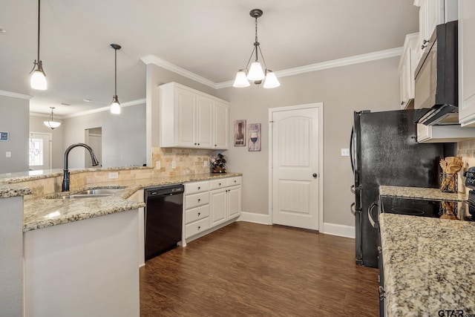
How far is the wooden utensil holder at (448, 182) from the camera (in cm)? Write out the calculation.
Edge pixels: (449, 173), (449, 192)
Real size ≈ 15.0 cm
Size in the image = 192 − 173 = 19 px
Focal length ≈ 250 px
Depth = focal length × real size ÷ size in the image = 250 × 15.0 ÷ 19 = 197.4 cm
